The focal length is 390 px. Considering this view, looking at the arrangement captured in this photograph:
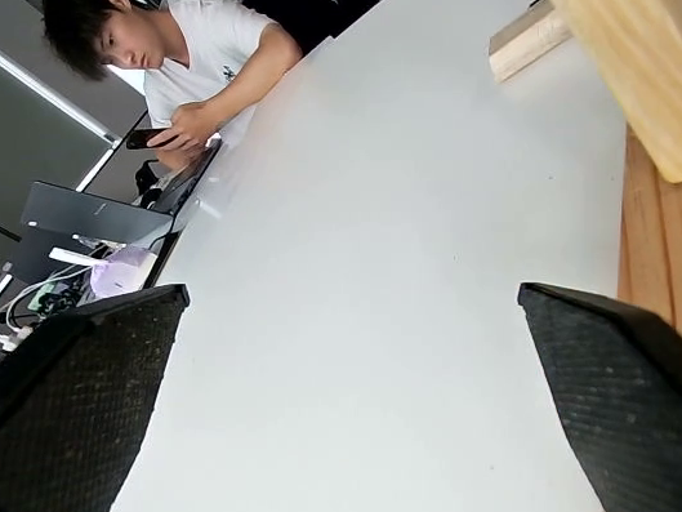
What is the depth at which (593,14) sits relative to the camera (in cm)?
12.1

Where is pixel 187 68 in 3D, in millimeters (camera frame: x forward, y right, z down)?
(1002, -387, -471)

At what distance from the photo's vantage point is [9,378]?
0.05 metres

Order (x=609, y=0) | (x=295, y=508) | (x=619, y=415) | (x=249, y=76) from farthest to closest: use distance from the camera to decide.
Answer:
(x=249, y=76) > (x=295, y=508) > (x=609, y=0) > (x=619, y=415)

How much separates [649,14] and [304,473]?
219 mm

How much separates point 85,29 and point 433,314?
1.06 meters

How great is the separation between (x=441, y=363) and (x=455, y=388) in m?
0.01

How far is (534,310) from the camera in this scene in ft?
0.29

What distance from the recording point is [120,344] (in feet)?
0.23

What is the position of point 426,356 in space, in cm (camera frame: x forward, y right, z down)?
(17.9, 3.9, 4.7)

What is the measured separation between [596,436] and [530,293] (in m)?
0.03

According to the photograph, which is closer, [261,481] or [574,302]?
[574,302]

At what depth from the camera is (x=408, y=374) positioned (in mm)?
180

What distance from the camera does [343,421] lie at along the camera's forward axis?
191 millimetres

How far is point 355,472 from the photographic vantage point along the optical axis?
0.17m

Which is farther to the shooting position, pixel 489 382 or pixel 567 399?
pixel 489 382

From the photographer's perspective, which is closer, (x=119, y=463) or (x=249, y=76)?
(x=119, y=463)

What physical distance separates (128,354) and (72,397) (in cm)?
1.5

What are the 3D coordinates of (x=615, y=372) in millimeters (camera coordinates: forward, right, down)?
(63, 44, 19)

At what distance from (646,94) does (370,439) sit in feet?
0.54

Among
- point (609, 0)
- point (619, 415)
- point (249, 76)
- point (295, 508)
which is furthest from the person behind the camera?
point (249, 76)

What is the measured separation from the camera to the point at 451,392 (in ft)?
0.52

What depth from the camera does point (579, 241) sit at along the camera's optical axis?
0.531ft
